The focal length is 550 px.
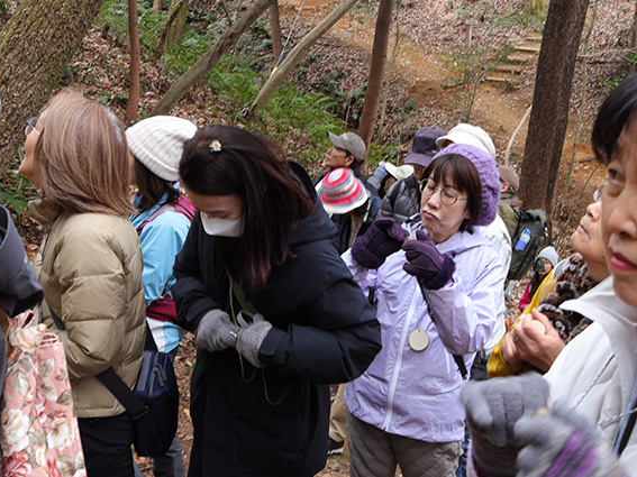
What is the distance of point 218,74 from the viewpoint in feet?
41.1

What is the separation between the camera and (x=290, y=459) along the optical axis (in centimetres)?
238

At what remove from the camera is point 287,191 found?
7.34ft

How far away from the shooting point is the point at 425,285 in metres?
2.50

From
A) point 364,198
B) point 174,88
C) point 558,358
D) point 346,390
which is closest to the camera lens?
point 558,358

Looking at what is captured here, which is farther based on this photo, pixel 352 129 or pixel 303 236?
pixel 352 129

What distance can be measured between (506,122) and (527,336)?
1625 cm

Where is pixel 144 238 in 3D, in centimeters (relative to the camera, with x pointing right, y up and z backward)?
(-101, 0, -319)

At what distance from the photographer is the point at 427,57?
1976 cm

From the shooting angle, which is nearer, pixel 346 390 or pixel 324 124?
pixel 346 390

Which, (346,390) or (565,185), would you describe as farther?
(565,185)

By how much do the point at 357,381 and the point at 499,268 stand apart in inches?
38.8

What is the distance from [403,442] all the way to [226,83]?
1079 centimetres

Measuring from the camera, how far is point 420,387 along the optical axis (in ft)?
9.34

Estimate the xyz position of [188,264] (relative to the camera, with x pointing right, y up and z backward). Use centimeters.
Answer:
(-64, -13, -273)

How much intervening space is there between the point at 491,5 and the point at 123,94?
53.3 ft

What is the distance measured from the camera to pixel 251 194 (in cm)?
222

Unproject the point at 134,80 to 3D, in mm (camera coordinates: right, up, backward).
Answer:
(-2624, 2257, -7863)

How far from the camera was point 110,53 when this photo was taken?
11127mm

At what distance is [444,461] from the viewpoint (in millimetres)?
2942

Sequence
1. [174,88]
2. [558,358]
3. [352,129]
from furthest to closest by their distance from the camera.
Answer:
[352,129], [174,88], [558,358]

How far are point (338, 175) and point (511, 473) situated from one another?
146 inches

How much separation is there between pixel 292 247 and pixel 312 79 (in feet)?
54.8
